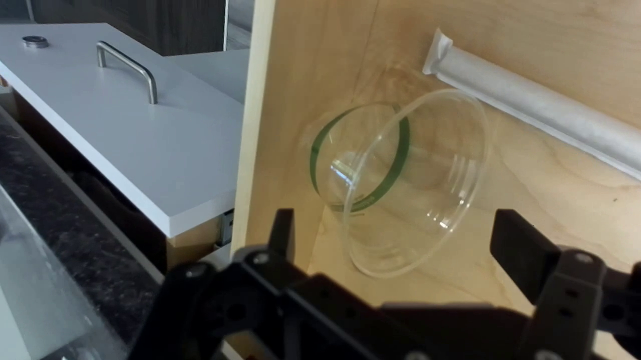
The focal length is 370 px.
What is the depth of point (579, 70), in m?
0.166
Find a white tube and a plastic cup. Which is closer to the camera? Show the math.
White tube: at (531, 102), depth ~ 17.7 cm
Plastic cup: at (408, 185), depth ~ 24.0 cm
Compare the depths: 17.7 < 24.0
Closer: white tube
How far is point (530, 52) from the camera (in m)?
0.175
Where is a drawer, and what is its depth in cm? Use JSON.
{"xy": [291, 60], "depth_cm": 17.2}
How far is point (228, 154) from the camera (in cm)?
31.9
